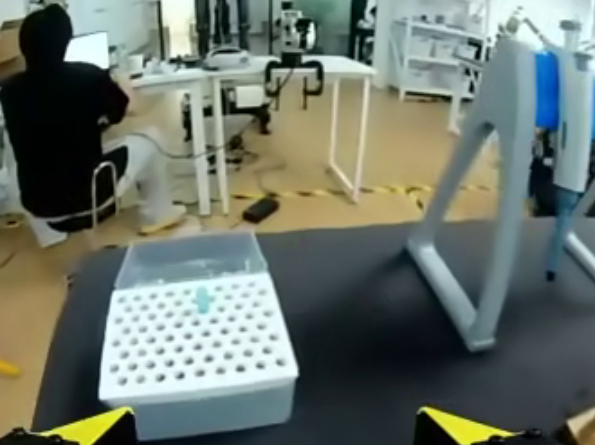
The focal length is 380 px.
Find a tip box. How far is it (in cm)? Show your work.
Pixel: (199, 348)
Endpoints: (102, 347), (285, 324)
Span in the image = sqrt((285 - 102)^2 + (347 - 324)^2) = 184 px
True span: about 13.1 cm
Distance from the camera = focal length * true span / span in the image = 380 * 13.1 / 184 = 27.1 cm
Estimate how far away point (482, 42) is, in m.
3.63
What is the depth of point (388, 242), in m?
0.46
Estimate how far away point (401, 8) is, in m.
3.49
